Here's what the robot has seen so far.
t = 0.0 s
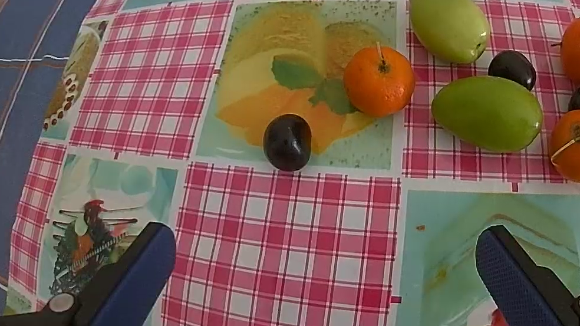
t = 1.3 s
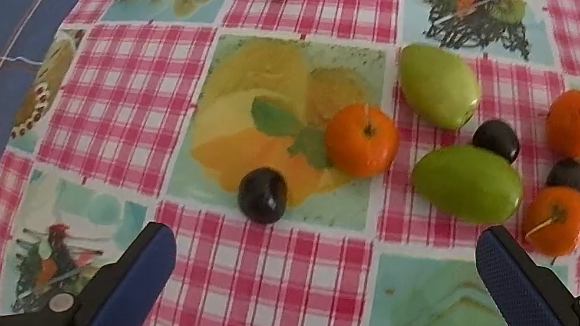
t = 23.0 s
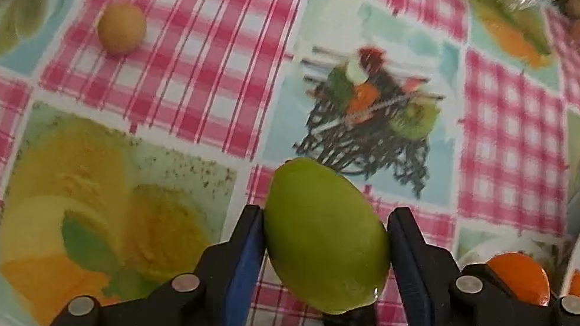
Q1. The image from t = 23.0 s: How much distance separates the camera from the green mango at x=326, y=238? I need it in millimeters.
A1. About 103 millimeters

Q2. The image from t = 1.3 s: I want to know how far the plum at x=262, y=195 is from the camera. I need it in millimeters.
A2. About 169 millimeters

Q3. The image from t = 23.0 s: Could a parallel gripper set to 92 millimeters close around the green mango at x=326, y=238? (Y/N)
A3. Y

